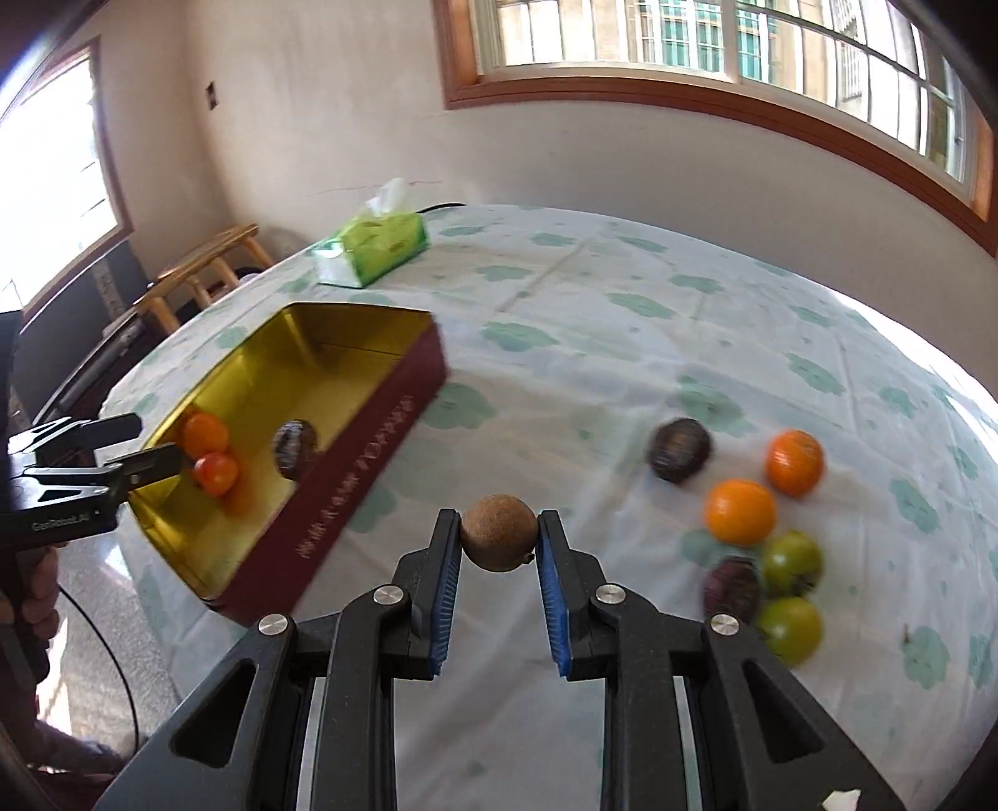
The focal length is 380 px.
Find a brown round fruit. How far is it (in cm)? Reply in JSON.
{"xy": [499, 532], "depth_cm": 10.6}
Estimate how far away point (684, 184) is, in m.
0.662
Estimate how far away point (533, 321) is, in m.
0.329
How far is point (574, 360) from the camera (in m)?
0.286
